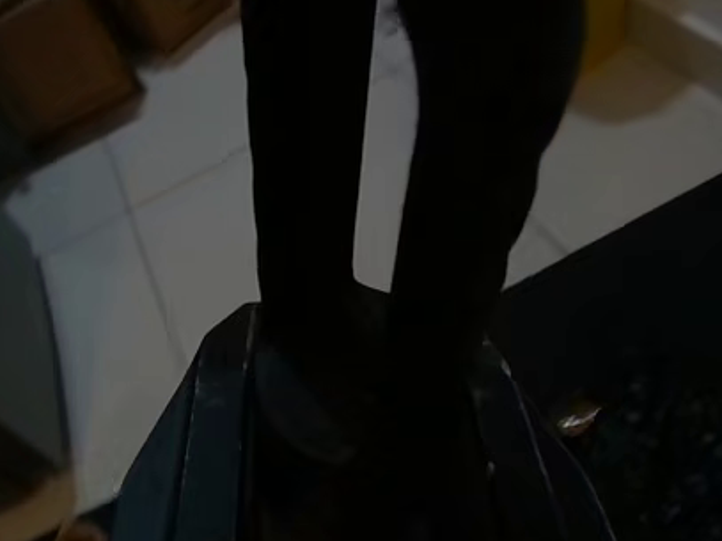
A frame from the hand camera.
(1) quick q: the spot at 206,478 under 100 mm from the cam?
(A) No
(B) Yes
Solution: B
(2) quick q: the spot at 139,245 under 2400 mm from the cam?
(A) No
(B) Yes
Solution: B
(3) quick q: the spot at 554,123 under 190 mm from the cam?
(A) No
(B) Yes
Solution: B
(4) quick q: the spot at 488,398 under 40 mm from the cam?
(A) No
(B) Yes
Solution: A
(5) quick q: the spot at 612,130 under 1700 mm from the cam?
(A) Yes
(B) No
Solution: A
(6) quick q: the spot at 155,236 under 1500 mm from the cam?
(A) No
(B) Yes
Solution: B
